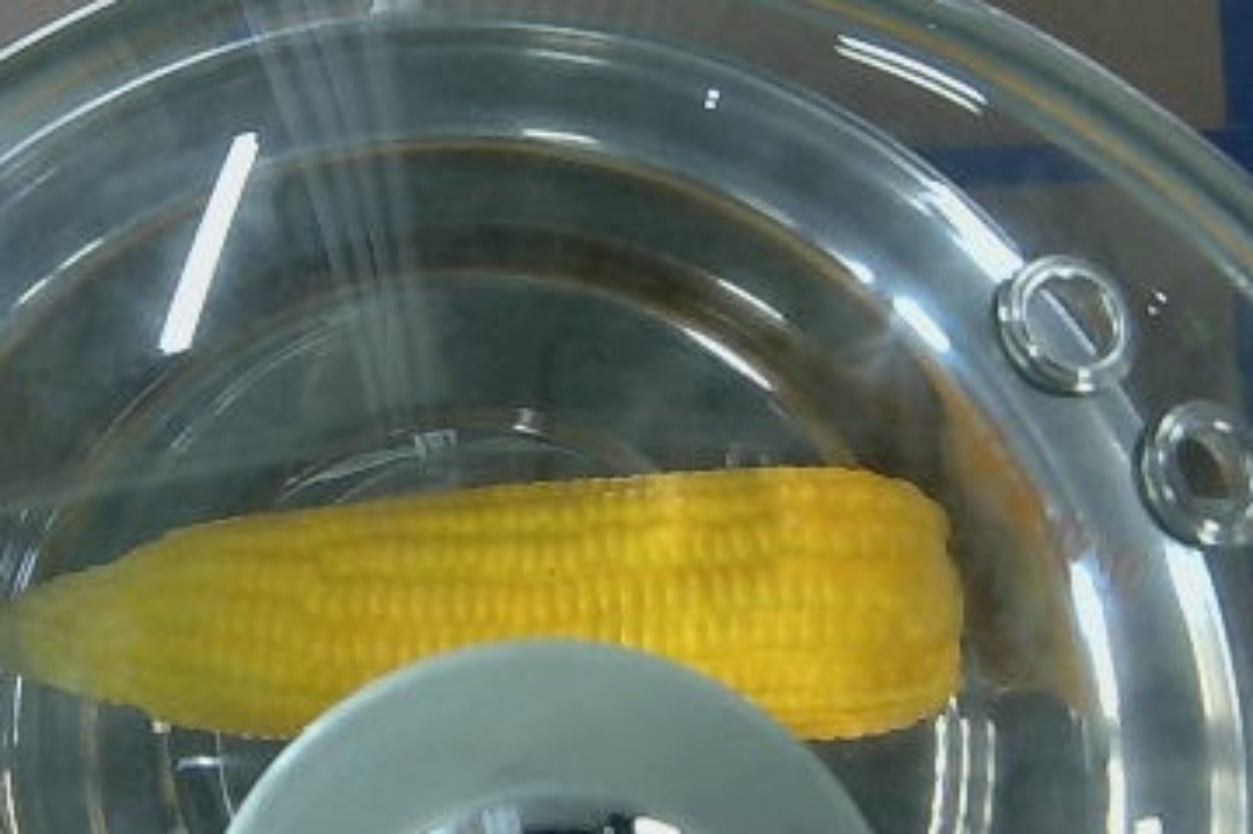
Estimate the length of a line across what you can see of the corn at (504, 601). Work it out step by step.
Actual span ≈ 15.2 cm
Edges: (8, 601), (958, 601)
Span in the image = 958 − 8 = 950 px
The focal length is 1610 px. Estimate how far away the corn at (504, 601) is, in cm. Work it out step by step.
Distance from the camera = focal length × actual span / span in the image = 1610 × 15.2 / 950 = 25.8 cm
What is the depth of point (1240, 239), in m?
0.20
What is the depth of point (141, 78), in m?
0.21
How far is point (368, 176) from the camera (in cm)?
23.4
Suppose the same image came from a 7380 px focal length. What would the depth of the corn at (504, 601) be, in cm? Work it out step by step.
Distance from the camera = focal length × actual span / span in the image = 7380 × 15.2 / 950 = 118.1 cm
